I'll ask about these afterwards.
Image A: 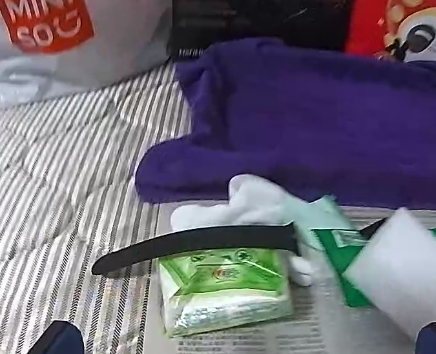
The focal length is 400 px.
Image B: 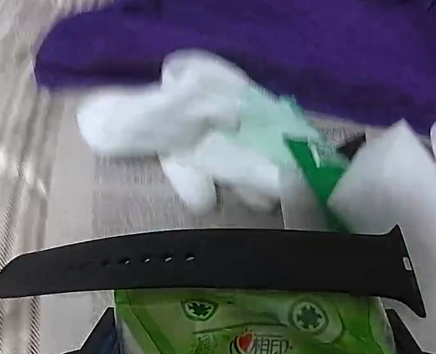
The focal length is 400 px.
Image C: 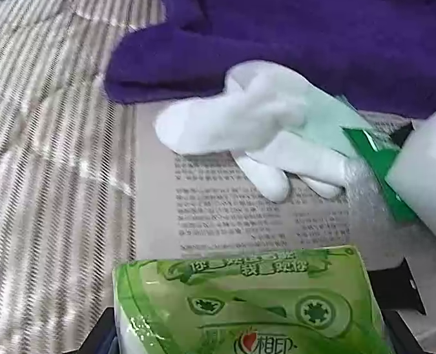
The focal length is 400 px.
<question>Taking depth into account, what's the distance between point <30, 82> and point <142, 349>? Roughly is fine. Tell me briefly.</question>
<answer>Just about 0.22 meters.</answer>
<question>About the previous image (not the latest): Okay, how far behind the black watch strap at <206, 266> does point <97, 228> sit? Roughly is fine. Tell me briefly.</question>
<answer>0.06 meters.</answer>
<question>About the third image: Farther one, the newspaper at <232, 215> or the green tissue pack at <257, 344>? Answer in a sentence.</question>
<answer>The newspaper is farther.</answer>
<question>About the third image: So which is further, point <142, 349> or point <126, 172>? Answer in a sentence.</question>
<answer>Point <126, 172> is the more distant one.</answer>
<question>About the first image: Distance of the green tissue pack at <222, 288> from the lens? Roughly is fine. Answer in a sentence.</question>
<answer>It's roughly 0.21 meters from the lens.</answer>
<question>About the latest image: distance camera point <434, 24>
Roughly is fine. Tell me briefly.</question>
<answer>Close to 0.38 meters.</answer>
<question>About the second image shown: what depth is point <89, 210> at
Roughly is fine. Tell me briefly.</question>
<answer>Depth: 0.17 meters.</answer>
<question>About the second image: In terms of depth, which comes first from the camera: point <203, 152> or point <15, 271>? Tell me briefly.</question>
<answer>Closer: point <15, 271></answer>
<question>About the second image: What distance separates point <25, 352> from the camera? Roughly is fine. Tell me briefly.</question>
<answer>0.13 meters from the camera.</answer>
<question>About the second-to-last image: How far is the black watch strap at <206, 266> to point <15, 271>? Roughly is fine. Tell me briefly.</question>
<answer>Around 0.07 meters, point to point.</answer>
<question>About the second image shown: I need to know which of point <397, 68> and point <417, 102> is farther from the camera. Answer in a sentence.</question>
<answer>Point <397, 68> is further away.</answer>
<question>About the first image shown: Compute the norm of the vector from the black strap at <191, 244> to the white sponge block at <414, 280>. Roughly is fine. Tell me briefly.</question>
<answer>0.13 meters</answer>
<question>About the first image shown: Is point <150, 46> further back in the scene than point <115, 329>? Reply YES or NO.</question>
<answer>YES</answer>
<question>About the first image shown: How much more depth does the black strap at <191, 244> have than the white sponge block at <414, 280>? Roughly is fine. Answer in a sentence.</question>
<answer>The black strap at <191, 244> is 0.04 meters farther back.</answer>
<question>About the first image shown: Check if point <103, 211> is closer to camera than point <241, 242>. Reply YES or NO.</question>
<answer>NO</answer>
